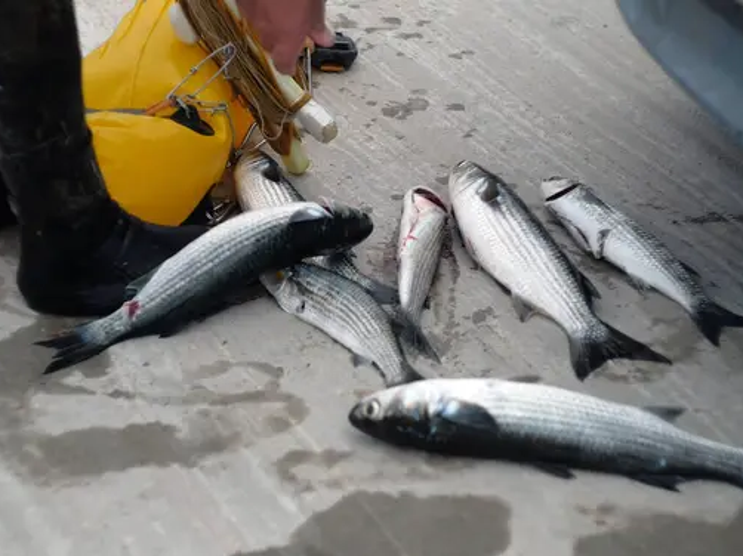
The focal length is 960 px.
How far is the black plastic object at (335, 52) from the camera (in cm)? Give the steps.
Opposite edges: (311, 52), (358, 52)
Actual size ≈ 18.7 cm
Apparent size = 358 - 311 = 47 px
Depth = focal length × actual size / apparent size = 960 × 18.7 / 47 = 382.0 cm
